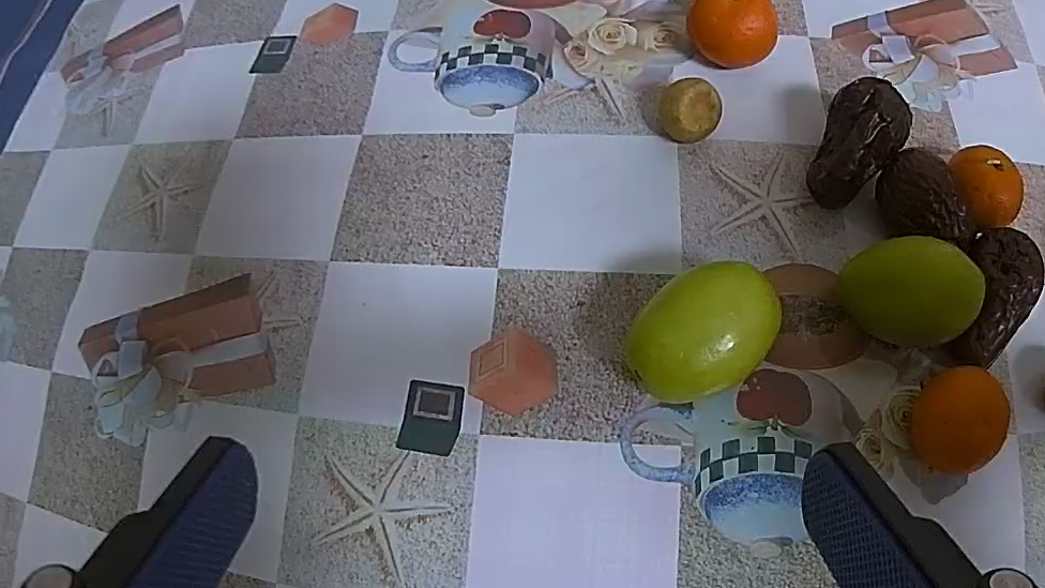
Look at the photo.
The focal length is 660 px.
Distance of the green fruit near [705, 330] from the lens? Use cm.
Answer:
18.8 centimetres
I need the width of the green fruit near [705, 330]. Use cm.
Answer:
5.0 centimetres
